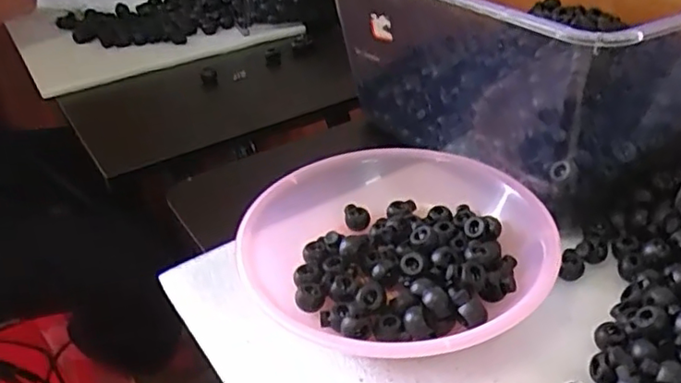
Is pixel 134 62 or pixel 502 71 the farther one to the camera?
pixel 134 62

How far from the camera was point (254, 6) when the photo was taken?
815mm

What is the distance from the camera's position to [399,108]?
0.534 meters

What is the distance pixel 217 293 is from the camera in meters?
0.399

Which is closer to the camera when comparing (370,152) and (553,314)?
(553,314)

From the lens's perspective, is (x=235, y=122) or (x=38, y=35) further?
(x=38, y=35)

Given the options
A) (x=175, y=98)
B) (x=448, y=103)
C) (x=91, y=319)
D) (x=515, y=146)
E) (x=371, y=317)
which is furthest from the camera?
(x=91, y=319)

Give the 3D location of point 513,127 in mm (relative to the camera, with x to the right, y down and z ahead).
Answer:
(118, -44, 422)

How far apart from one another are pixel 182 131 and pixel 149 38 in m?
0.136

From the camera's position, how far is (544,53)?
1.501ft

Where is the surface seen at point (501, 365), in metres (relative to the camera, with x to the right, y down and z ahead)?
(0.090, 0.097, 0.338)

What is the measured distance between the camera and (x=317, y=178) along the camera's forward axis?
458mm

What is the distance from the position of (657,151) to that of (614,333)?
149 millimetres

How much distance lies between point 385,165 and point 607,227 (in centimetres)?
16.4

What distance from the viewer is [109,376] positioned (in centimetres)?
121.8

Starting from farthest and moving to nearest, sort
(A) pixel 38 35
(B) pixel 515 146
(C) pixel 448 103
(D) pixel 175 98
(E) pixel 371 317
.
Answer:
(A) pixel 38 35 → (D) pixel 175 98 → (C) pixel 448 103 → (B) pixel 515 146 → (E) pixel 371 317

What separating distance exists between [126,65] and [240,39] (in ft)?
0.466

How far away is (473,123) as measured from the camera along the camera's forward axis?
442 millimetres

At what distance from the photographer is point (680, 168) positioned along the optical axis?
0.417 m

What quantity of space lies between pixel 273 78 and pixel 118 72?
17.6 centimetres

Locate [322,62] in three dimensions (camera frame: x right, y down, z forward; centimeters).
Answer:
(-2.0, -14.7, 71.1)

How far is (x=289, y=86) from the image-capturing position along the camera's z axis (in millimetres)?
722

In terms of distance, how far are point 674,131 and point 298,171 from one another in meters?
0.263
